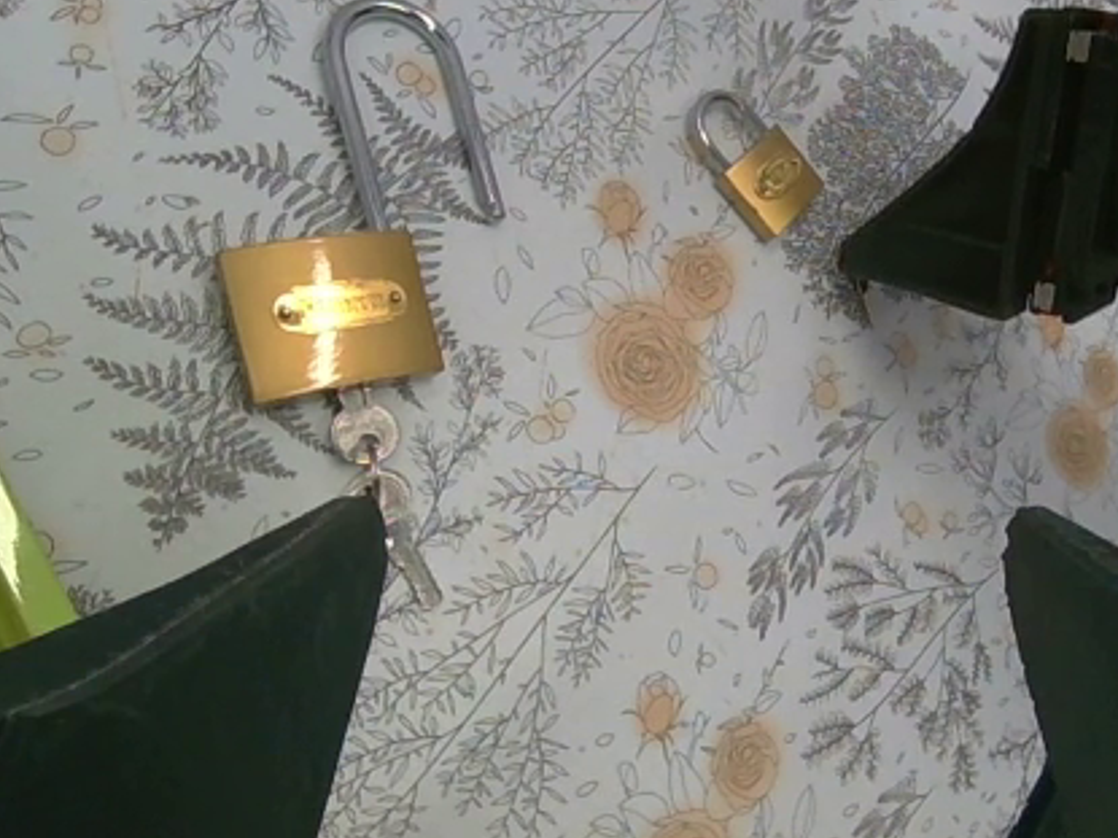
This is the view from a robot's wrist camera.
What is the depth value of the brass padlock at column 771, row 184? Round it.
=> around 40 cm
